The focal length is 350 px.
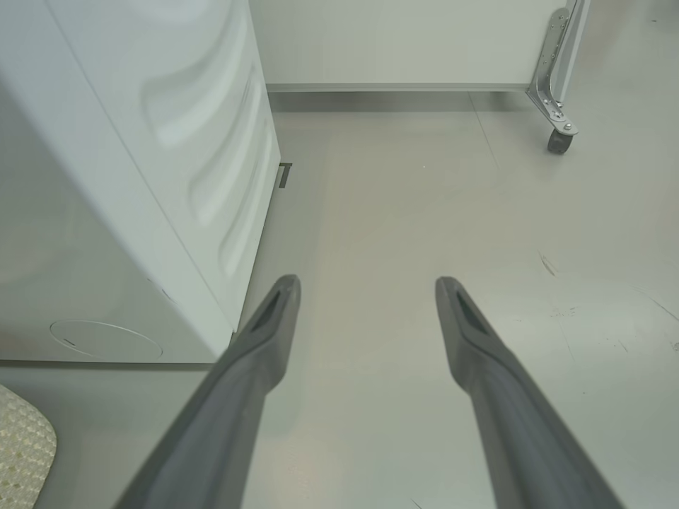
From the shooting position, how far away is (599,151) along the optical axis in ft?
2.135

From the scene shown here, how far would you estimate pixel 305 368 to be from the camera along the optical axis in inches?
15.75

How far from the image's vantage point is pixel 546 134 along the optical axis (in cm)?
69.5

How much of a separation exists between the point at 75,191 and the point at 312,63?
0.581m

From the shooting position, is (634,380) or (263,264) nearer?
(634,380)

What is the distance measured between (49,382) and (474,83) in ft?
2.766

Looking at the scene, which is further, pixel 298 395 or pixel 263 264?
pixel 263 264

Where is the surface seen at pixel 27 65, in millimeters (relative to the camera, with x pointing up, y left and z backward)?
(87, 143, -157)

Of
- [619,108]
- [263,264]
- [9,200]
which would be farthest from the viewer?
[619,108]

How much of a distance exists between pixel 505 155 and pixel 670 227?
0.286m

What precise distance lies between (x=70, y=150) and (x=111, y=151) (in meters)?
0.031

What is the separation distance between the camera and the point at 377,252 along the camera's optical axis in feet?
1.665

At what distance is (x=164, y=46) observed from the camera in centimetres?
26.5

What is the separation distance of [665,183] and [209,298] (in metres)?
0.763

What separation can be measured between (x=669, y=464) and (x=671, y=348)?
140 mm

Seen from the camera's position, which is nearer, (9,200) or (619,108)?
(9,200)

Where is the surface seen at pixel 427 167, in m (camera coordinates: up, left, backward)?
(0.161, -0.163, -0.639)

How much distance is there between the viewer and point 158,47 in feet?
0.847

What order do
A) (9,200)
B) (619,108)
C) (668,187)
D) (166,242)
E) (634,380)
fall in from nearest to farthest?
(9,200) < (166,242) < (634,380) < (668,187) < (619,108)

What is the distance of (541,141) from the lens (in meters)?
0.680

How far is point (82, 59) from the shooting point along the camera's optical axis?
0.618ft

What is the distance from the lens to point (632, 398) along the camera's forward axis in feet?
1.163

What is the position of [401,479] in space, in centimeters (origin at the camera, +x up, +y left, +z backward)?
(-21.2, -5.8, -32.3)
